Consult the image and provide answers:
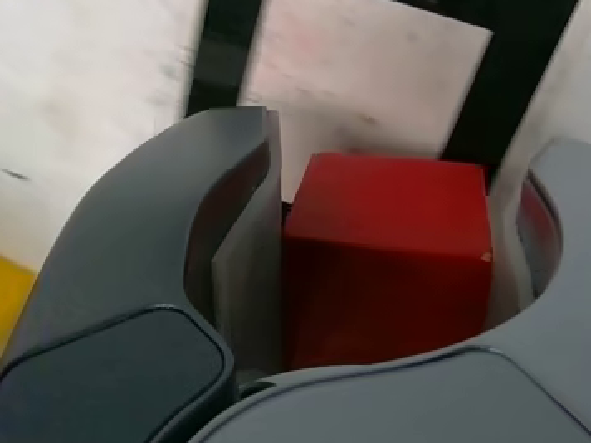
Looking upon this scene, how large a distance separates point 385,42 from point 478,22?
0.025 meters

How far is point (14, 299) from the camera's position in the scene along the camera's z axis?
0.765ft

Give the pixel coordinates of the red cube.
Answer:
(387, 258)

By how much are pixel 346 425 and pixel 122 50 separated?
0.529ft

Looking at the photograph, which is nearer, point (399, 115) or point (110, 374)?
point (110, 374)

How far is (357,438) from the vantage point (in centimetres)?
6.1

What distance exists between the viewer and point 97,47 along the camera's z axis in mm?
195

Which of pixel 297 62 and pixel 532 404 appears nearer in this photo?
pixel 532 404

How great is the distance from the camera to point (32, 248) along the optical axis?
0.780ft

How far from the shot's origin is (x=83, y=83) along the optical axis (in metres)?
0.201

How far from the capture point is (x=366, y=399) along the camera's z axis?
0.211 ft

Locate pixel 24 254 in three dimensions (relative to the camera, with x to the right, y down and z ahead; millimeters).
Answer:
(-103, 13, 240)

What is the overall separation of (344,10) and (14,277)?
0.512 feet

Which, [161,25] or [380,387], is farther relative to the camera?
[161,25]

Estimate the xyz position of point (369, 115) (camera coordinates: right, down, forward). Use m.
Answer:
(0.022, -0.032, 0.193)

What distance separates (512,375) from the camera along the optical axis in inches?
2.57

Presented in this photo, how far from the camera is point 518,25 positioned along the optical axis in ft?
0.570
